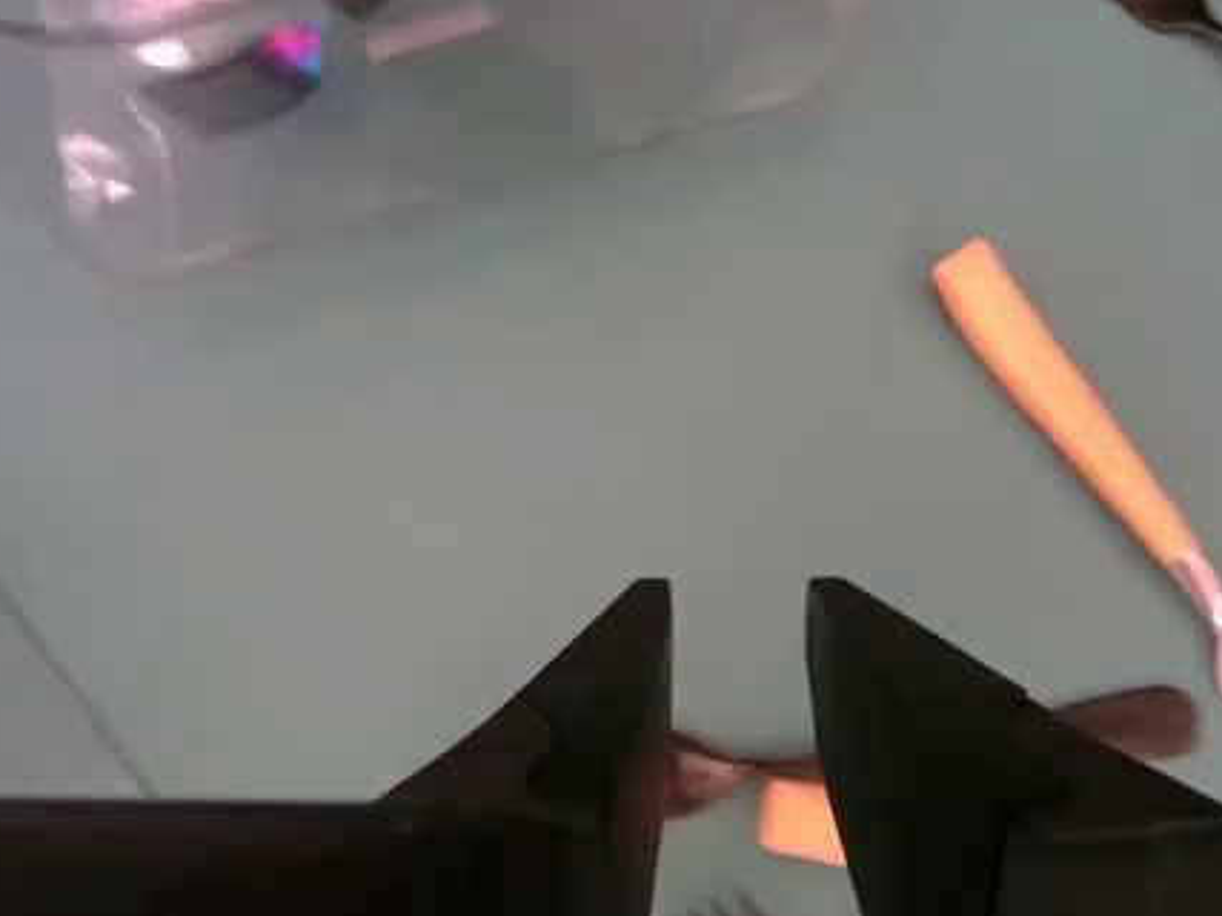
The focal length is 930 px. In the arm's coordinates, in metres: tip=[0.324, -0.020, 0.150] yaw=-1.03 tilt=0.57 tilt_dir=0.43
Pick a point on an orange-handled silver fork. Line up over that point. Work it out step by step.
Orange-handled silver fork: at (1126, 473)
Going straight down, the gripper lands at: (646, 641)
Error right in the image ≈ 0.137 m
Error up in the image ≈ 0.047 m
Image right, in the arm's axes = (cos(yaw), sin(yaw)) = (cos(-1.03), sin(-1.03)) = (0.515, -0.857)
Image up, in the arm's axes = (-sin(yaw), cos(yaw)) = (0.857, 0.515)
Move = error right × image right + error up × image up = 0.137 × (0.515, -0.857) + 0.047 × (0.857, 0.515) = (0.111, -0.093) m
Goal = tip + move = (0.324, -0.020) + (0.111, -0.093) = (0.435, -0.113) m
Length of the move = √(0.111² + (-0.093)²) = 0.145 m
Already lined up (within 0.02 m)? 0.145 ≥ 0.02, so no
